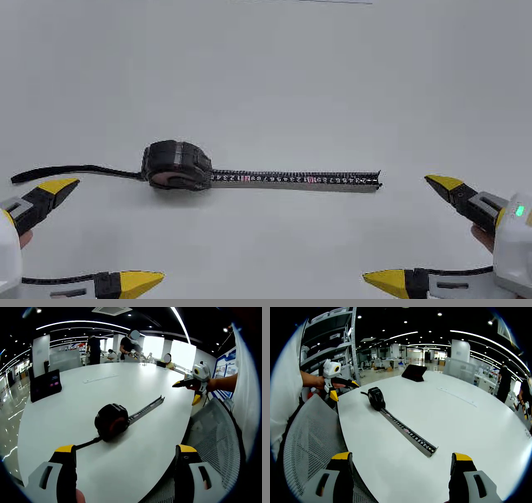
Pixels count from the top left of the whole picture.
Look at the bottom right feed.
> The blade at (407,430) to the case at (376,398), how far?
17 cm
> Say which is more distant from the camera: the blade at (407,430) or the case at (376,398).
the case
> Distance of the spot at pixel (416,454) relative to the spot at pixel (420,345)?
629 cm
